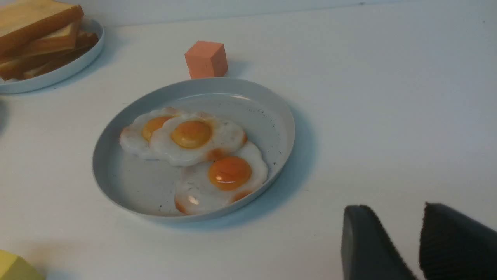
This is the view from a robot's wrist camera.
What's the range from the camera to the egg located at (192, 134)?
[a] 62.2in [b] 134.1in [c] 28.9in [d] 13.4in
[d]
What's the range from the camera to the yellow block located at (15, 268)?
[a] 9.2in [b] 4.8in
[a]
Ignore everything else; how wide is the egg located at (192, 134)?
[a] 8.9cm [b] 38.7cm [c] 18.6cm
[a]
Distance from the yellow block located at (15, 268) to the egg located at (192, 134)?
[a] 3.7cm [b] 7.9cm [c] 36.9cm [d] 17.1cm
[d]
